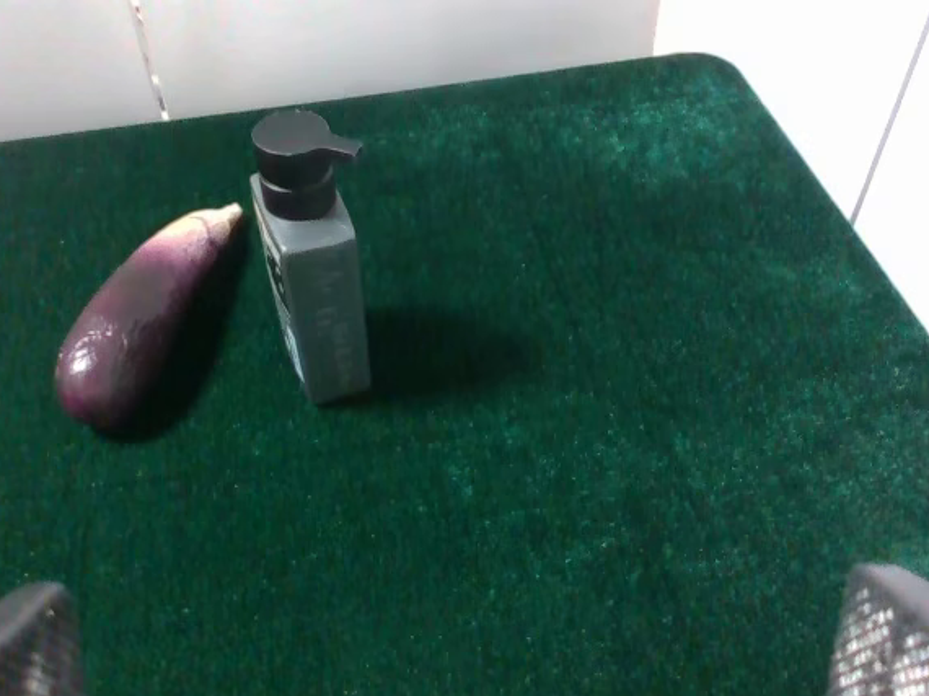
How much is the width of the eggplant?
I'd put it at 44 mm.
What distance separates the eggplant from the camera?
Approximately 481 mm.
So how far is the eggplant at (142, 317) from the bottle at (312, 284)?
Best guess: 102 mm.
